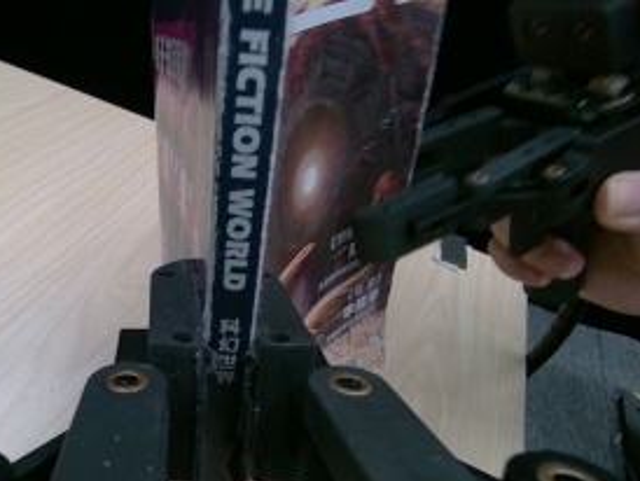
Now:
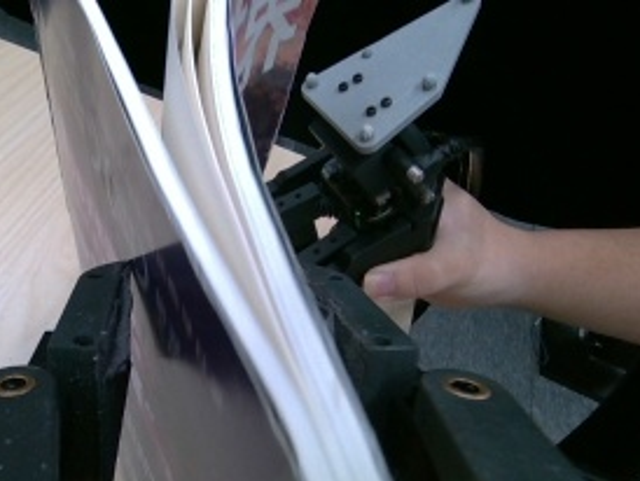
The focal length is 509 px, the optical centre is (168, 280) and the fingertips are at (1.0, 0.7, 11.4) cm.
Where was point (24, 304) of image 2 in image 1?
[73, 331]
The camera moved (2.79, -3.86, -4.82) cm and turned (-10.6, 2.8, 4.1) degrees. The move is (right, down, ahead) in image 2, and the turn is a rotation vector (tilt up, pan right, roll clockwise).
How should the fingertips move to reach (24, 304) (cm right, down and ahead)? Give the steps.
Same point in image 1: (73, 331)
Lens distortion: small
Corrected for the turn = (73, 331) rotated by (10.6, -2.8, -4.1) degrees = (48, 244)
Shift in y = 244 - 304 = -60 px
Pixels from centre = 244 - 280 = -36 px
Depth = (focal length * move down - pixels from centre * move ahead) / shift = (509 * (-3.86) - (-36) * (-4.82)) / (-60) = (-1964.74 - 173.52) / (-60) = -2138.26 / (-60) = 35.6 cm
Right of the camera = (x - centre x) * depth / focal length = (24 - 168) * 35.6 / 509 = -10.1 cm
Down from the camera = (y - centre y) * depth / focal length = (304 - 280) * 35.6 / 509 = 1.7 cm
From the fingertips = (right, down, depth) - fingertips = (-10.1, 1.7, 35.6) - (1.0, 0.7, 11.4) = (-11.1, 1.0, 24.2) cm
Between the fingers? no
